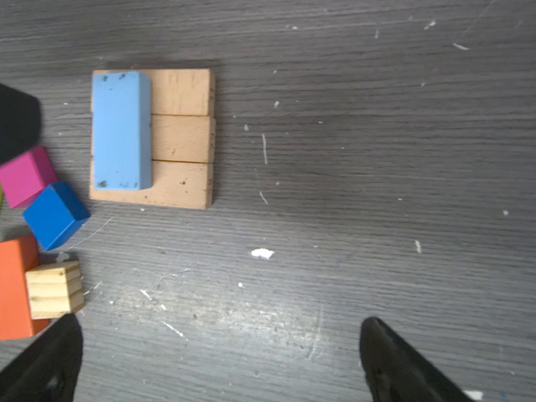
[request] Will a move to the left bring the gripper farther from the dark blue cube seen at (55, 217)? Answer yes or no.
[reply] no
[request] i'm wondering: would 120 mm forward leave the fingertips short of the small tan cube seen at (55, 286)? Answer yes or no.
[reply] no
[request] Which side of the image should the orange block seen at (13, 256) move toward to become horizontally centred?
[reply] right
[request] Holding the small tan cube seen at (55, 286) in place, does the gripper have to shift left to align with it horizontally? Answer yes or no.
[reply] yes
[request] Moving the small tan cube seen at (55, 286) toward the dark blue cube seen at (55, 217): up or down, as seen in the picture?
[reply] up
